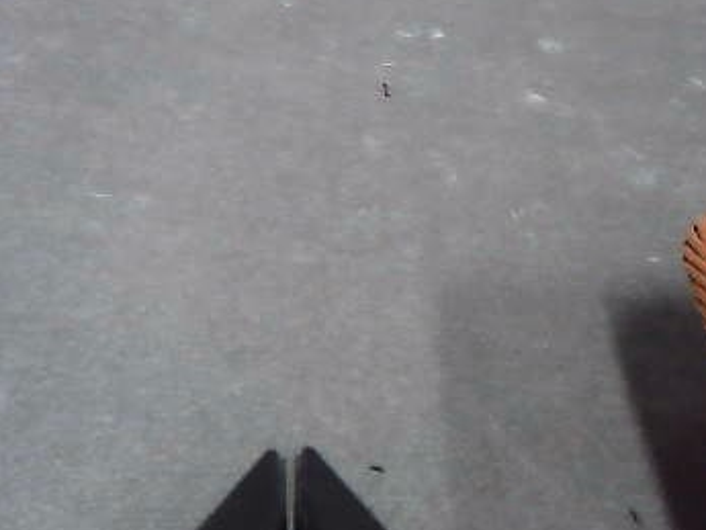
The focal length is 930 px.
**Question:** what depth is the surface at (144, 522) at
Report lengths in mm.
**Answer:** It's roughly 251 mm from the lens.

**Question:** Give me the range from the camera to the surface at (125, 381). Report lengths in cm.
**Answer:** Roughly 29.2 cm from the viewpoint.

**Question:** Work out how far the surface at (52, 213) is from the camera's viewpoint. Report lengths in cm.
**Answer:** Looks like 35.8 cm.

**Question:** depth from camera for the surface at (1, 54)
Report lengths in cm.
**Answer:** Maybe 45.9 cm.

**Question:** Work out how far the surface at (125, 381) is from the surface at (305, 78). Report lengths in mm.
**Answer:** Around 239 mm, point to point.

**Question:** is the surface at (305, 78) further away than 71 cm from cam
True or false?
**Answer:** false

